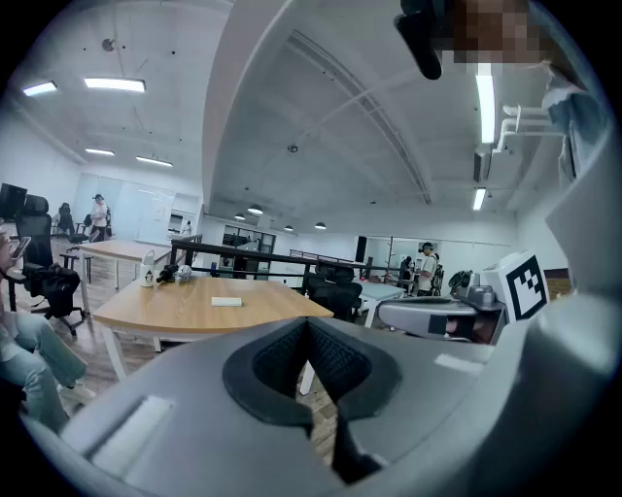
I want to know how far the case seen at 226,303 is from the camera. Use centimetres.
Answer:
About 70.6 centimetres from the camera.
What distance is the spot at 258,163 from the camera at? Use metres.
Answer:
Close to 3.891 metres.
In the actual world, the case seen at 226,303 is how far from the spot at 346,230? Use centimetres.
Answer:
Approximately 575.1 centimetres.
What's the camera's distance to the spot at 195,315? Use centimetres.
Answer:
I'd estimate 52.3 centimetres.
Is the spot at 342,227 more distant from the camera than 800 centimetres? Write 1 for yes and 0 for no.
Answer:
0
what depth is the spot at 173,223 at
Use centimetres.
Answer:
Approximately 414.8 centimetres.
